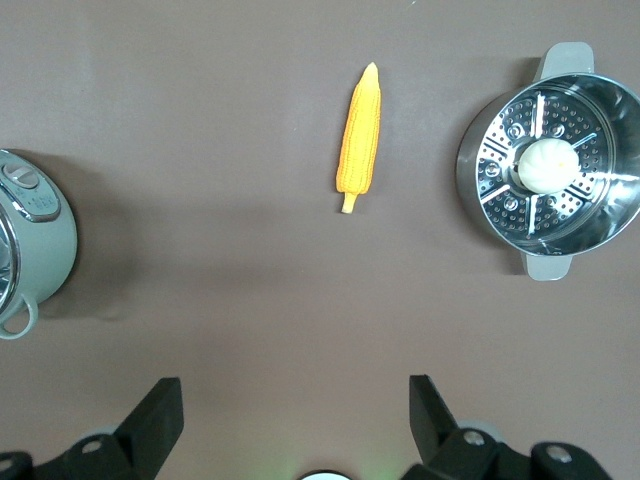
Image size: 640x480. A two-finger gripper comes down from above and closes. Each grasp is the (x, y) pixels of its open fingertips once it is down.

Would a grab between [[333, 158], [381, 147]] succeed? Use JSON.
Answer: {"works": true}

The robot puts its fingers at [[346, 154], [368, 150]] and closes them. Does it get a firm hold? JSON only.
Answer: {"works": false, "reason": "too_narrow"}

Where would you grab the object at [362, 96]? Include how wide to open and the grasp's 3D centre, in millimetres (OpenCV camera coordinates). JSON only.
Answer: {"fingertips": [[336, 136], [382, 144]], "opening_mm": 68, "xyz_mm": [54, -146, 558]}

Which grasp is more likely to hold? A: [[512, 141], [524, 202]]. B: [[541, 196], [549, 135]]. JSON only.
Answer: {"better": "B", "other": "slips"}

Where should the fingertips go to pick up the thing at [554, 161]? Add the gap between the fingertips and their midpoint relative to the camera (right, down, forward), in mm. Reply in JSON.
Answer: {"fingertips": [[540, 198], [550, 134]], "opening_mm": 90, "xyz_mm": [318, -107, 548]}

